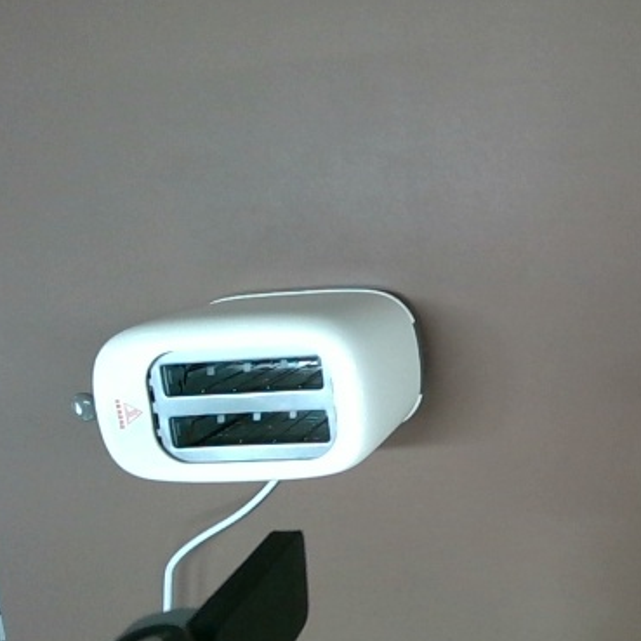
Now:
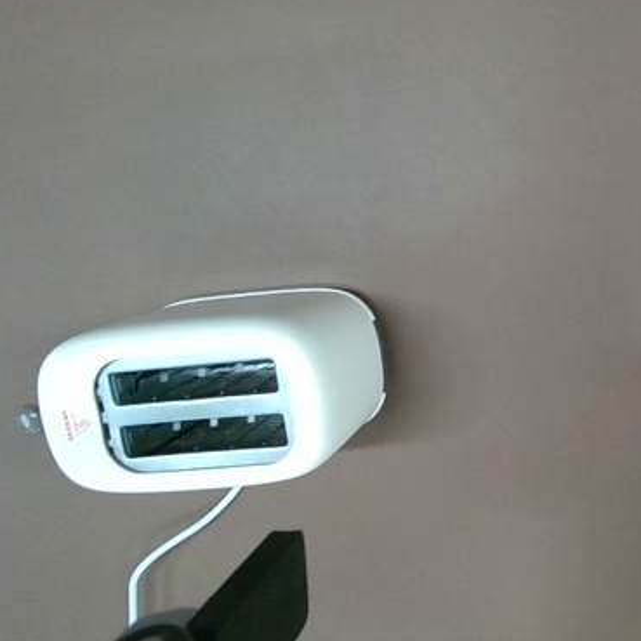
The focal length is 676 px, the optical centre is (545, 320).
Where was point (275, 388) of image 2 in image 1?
[320, 385]
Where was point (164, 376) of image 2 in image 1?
[210, 369]
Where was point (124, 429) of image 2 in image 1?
[172, 420]
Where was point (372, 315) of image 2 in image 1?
[412, 317]
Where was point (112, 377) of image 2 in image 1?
[163, 369]
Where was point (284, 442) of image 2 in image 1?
[326, 438]
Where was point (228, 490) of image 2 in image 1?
[266, 483]
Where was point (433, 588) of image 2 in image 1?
[461, 588]
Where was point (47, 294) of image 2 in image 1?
[101, 287]
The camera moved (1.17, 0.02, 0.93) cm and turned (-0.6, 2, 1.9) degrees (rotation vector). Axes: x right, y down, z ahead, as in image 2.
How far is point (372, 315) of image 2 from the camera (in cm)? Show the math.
Same point in image 1: (412, 317)
Lens distortion: small
Without the rotation = (412, 317) rotated by (0.6, -2, -1.9) degrees = (387, 315)
Shift in x = 387 - 372 = 15 px
Pixels from centre = 387 - 545 = -158 px
Depth = (focal length · move right - pixels from centre · move ahead) / shift = (676 · 1.17 - (-158) · 0.93) / 15 = (790.92 - (-146.94)) / 15 = 937.86 / 15 = 62.5 cm
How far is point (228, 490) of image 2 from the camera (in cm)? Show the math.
Same point in image 1: (266, 483)
Lens distortion: small
Without the rotation = (266, 483) rotated by (0.6, -2, -1.9) degrees = (244, 488)
Shift in x = 244 - 228 = 16 px
Pixels from centre = 244 - 545 = -301 px
Depth = (focal length · move right - pixels from centre · move ahead) / shift = (676 · 1.17 - (-301) · 0.93) / 16 = (790.92 - (-279.93)) / 16 = 1070.85 / 16 = 66.9 cm
